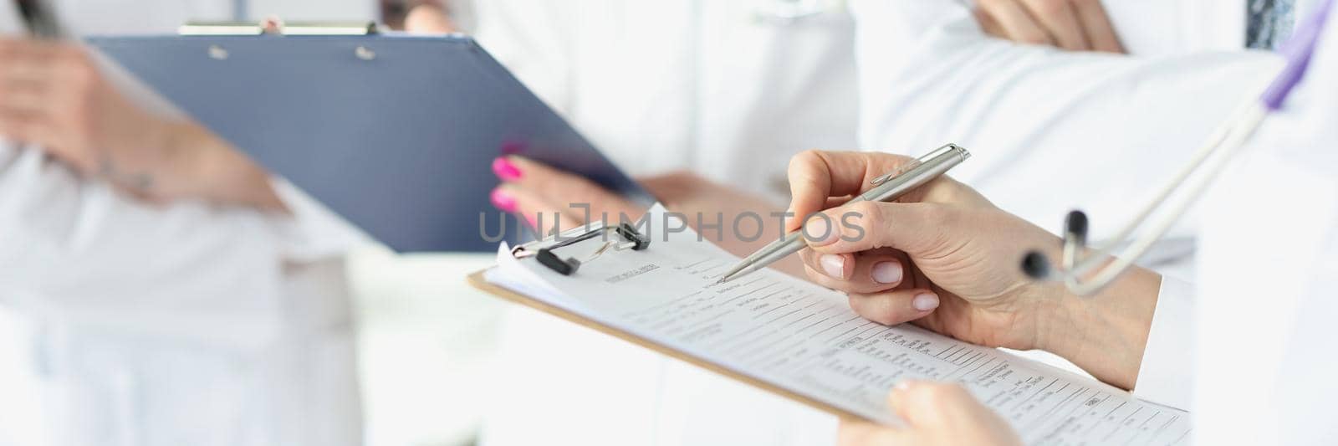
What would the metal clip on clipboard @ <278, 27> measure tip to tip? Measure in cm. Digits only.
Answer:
12.4
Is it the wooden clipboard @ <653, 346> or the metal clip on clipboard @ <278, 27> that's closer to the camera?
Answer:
wooden clipboard
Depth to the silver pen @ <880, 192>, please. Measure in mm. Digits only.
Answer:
565
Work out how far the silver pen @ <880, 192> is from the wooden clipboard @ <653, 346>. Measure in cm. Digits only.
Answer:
15.4
